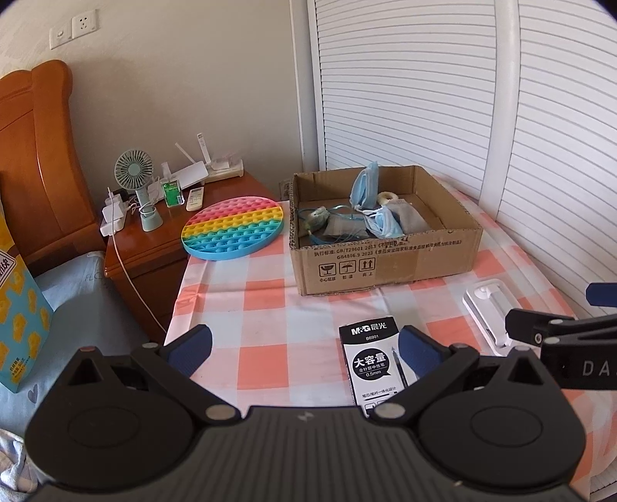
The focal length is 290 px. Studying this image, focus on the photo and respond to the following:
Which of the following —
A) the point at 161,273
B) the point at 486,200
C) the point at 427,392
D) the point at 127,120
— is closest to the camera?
the point at 427,392

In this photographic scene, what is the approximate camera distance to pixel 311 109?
1.02m

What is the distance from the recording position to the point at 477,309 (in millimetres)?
305

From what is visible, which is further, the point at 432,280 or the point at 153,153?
the point at 153,153

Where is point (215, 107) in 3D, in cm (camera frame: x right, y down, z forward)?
(-30.7, -52.8, 86.8)

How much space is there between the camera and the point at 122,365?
7.8cm

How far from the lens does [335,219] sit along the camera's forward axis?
0.43m

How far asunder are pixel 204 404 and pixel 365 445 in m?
0.04

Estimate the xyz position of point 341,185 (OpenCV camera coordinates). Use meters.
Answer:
(0.072, -0.143, 0.540)

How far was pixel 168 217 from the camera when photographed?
714 millimetres

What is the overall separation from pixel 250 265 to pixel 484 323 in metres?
0.34

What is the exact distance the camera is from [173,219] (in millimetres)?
697

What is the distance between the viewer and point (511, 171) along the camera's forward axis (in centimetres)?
42.4

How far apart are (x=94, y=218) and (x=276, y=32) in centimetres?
87.3

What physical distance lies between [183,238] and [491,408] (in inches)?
20.65

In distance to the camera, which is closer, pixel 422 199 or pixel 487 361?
pixel 487 361

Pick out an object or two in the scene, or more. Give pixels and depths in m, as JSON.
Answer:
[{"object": "black pen box", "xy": [372, 363], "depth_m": 0.265}, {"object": "wooden nightstand", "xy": [154, 251], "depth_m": 0.605}, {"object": "rainbow pop mat", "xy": [235, 226], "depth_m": 0.508}]

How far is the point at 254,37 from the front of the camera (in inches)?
30.70
